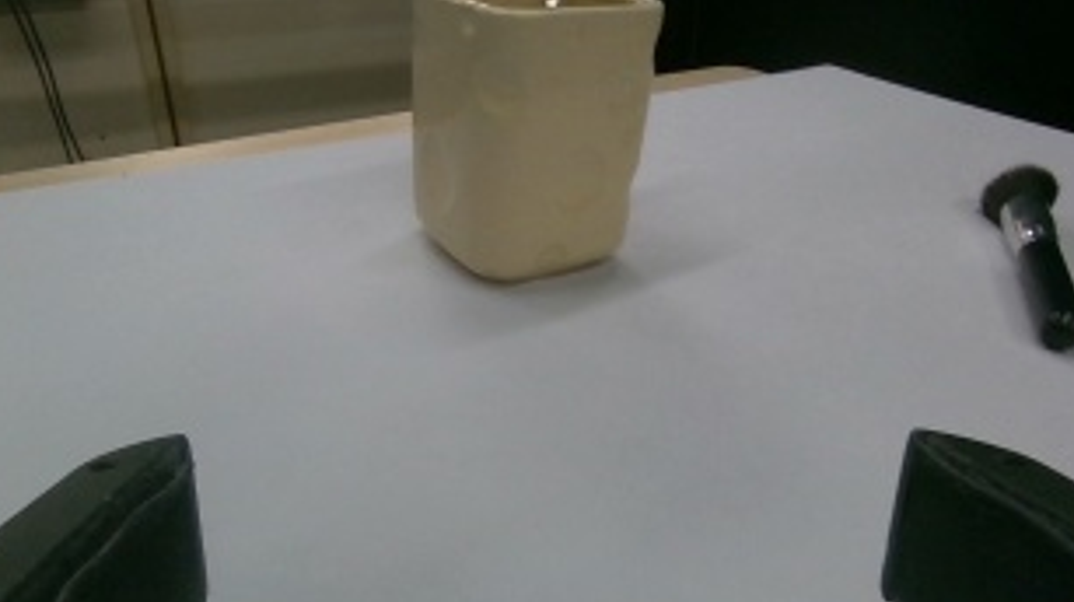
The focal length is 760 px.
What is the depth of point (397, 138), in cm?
47.5
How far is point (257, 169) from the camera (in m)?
0.43
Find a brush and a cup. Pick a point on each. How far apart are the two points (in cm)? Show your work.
Brush: at (1037, 257), depth ~ 34.3 cm
Cup: at (533, 131), depth ~ 28.5 cm
Offset across the image ~ 23.7 cm
Depth offset = 34.3 - 28.5 = 5.8 cm
Straight-line distance = sqrt(offset across the image**2 + depth offset**2) = sqrt(23.7**2 + 5.8**2) = 24.4 cm
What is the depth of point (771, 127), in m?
0.52
